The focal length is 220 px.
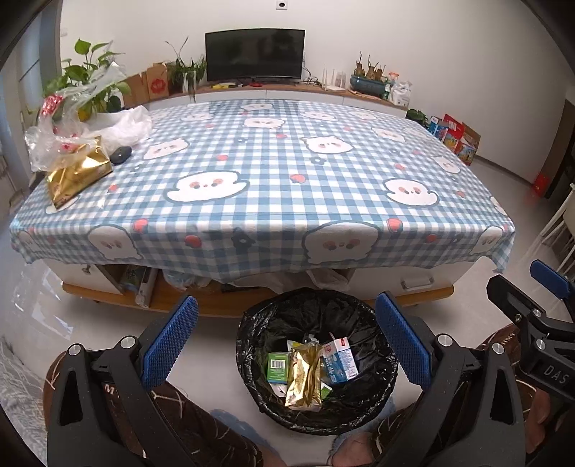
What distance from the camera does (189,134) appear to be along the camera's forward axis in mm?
440

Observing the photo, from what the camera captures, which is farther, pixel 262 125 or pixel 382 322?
pixel 262 125

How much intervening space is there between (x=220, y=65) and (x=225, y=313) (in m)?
1.695

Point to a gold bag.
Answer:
[77,176]

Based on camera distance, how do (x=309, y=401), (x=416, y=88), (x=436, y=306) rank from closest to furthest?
(x=309, y=401) < (x=436, y=306) < (x=416, y=88)

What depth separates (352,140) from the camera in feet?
1.496

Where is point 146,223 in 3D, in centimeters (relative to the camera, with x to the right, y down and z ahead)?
(-18.4, -1.6, 25.2)

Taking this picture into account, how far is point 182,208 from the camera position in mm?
275

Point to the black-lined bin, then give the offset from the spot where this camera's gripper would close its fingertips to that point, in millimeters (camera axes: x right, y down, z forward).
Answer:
[248, 345], offset (-63, 153, 213)

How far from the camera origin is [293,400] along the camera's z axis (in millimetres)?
400

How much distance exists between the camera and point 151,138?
437mm

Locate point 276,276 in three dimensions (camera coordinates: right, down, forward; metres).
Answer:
(-0.019, 0.084, 0.458)

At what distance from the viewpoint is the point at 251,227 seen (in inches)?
10.35

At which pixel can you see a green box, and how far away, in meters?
(278, 367), 0.453 meters

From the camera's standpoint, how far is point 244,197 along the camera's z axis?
11.56 inches

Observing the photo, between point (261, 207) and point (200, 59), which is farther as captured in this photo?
point (200, 59)

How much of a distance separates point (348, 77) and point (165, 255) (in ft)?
6.211

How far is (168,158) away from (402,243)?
1.430 feet

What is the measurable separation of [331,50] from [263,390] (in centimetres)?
199.5

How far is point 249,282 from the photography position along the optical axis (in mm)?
485
